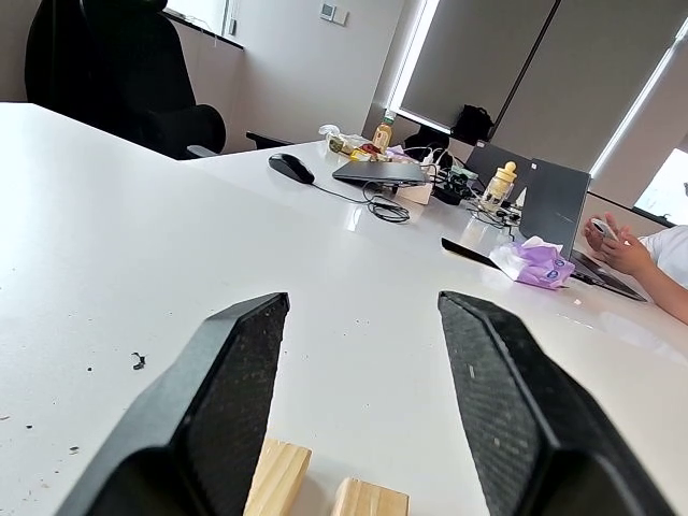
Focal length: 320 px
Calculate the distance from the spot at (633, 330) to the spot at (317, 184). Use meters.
0.678 meters.
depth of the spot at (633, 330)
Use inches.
23.9 inches.
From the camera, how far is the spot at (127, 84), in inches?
38.9 inches.
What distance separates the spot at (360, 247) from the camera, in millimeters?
480 millimeters.
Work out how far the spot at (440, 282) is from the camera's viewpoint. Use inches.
18.8 inches.
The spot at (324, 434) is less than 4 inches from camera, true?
No.
